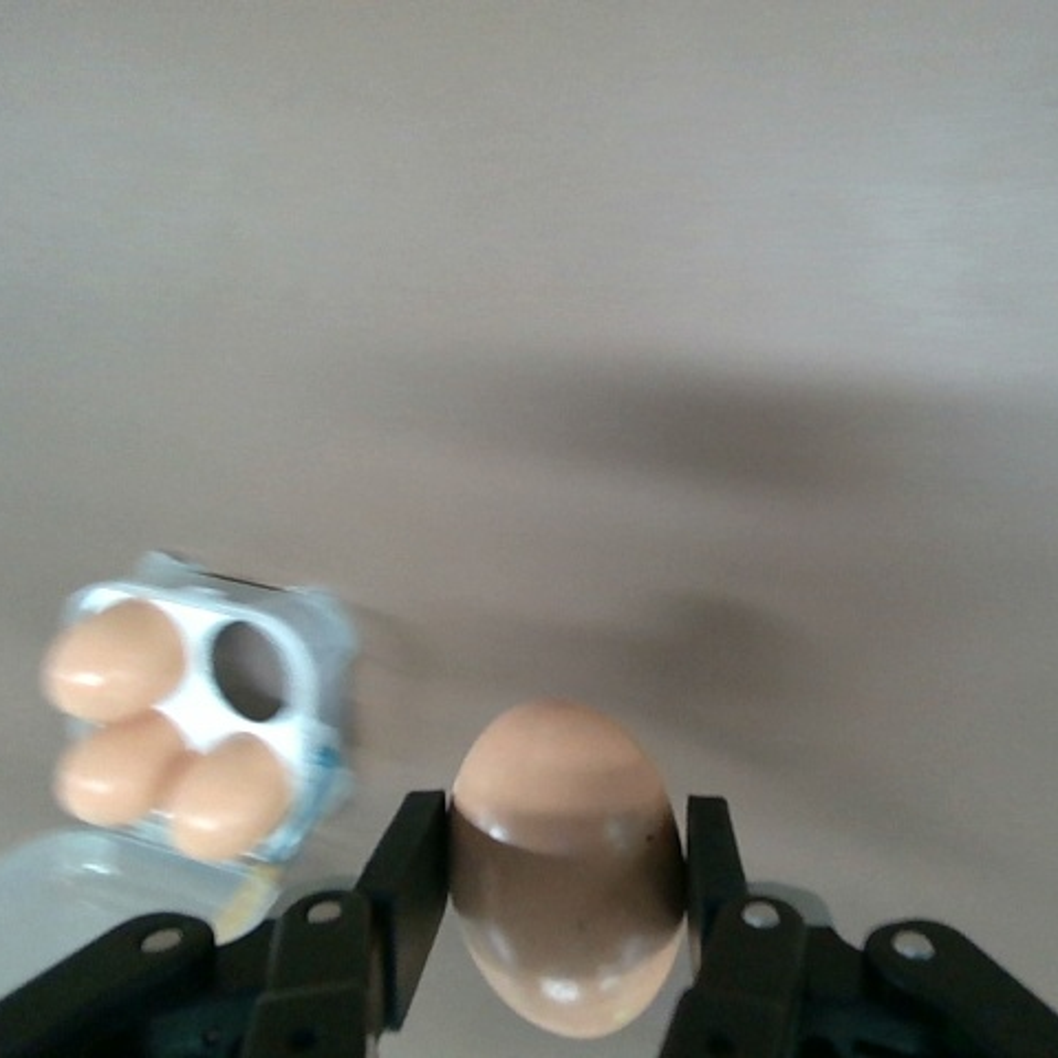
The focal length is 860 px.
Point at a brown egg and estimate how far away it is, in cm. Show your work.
Pixel: (115, 662)
Opposite edges: (89, 617), (137, 713)
Size in the image = sqrt((137 - 89)^2 + (713 - 617)^2) = 107 px
Actual size: about 3.8 cm
Depth = focal length * actual size / size in the image = 860 * 3.8 / 107 = 30.5 cm
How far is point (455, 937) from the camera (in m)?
0.351
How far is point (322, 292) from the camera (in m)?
0.305
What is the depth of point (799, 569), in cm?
28.5
